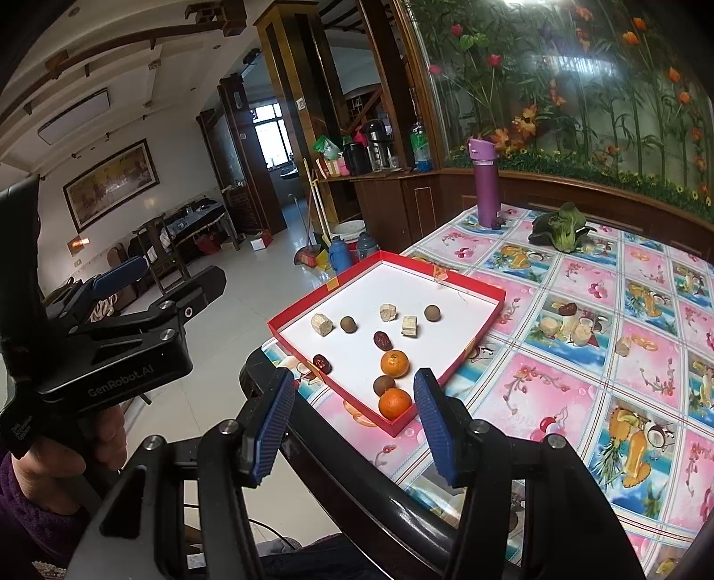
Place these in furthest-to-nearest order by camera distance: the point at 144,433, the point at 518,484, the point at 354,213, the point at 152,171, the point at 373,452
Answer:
the point at 152,171 > the point at 354,213 > the point at 144,433 > the point at 373,452 > the point at 518,484

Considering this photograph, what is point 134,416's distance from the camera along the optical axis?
1.29 m

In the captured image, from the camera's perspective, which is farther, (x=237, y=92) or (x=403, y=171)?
(x=237, y=92)

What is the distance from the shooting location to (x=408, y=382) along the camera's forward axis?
0.29 metres

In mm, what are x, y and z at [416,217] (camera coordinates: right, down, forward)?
(377, -513, 1584)

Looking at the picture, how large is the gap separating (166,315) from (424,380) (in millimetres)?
115

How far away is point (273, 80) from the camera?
1.72 m

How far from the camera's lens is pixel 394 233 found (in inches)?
68.79

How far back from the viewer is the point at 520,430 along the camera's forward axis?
0.682 ft

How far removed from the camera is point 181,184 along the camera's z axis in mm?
3777

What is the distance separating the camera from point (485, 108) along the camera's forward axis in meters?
1.03

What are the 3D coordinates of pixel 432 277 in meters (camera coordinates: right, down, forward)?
(0.129, -0.040, 0.437)

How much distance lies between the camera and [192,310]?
118 millimetres

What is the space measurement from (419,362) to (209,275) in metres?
0.25

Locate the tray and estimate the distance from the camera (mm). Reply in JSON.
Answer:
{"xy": [450, 327], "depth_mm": 347}

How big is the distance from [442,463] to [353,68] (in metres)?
5.60

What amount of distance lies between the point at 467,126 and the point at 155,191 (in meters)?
4.74

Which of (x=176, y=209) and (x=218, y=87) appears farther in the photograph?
(x=176, y=209)

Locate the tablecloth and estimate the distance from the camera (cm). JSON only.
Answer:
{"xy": [557, 388], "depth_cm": 22.7}
